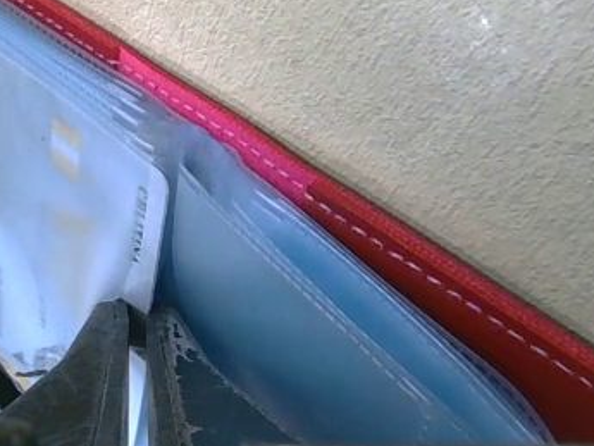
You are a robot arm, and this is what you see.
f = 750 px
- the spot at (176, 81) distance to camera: 12.6 cm
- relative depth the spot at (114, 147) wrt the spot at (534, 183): 2.8 cm
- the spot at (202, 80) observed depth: 12.3 cm
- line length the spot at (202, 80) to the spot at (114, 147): 1.9 cm
